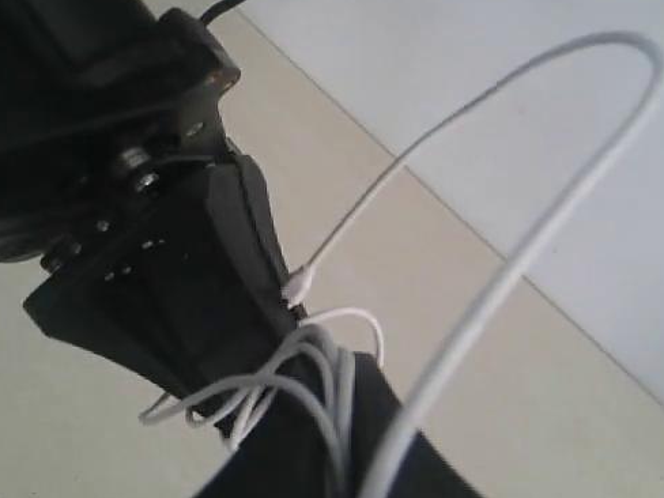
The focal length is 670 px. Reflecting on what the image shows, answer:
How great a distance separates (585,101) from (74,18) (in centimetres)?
36.2

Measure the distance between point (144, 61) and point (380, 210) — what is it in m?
0.414

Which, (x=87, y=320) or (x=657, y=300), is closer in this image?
(x=87, y=320)

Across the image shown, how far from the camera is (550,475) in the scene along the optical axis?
45.7 centimetres

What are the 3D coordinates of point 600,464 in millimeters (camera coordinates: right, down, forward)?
(183, 146, 469)

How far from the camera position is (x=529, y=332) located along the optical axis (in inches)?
20.47

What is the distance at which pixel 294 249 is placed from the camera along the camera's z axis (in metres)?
0.522

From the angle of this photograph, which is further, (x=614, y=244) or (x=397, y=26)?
(x=397, y=26)

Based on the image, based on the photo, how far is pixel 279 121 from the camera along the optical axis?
60.0cm

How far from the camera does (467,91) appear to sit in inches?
19.80

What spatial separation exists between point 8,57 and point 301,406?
11.0 centimetres

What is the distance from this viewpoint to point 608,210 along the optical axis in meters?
0.460

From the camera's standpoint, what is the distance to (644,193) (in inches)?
17.09

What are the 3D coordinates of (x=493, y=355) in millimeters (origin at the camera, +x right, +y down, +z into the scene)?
(119, 79, 502)

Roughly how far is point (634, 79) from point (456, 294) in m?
0.204

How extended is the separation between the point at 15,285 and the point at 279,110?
26.9 cm

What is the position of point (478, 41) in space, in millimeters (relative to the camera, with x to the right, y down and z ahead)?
(105, -148, 474)

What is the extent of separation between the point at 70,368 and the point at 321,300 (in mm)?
176

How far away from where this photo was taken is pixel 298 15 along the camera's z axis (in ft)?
2.002

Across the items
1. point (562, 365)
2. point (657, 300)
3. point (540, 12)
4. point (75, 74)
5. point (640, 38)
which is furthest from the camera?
point (562, 365)

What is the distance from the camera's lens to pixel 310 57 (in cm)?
62.6

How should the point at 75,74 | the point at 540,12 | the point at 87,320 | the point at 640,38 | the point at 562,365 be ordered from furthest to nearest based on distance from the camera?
the point at 562,365, the point at 540,12, the point at 640,38, the point at 87,320, the point at 75,74
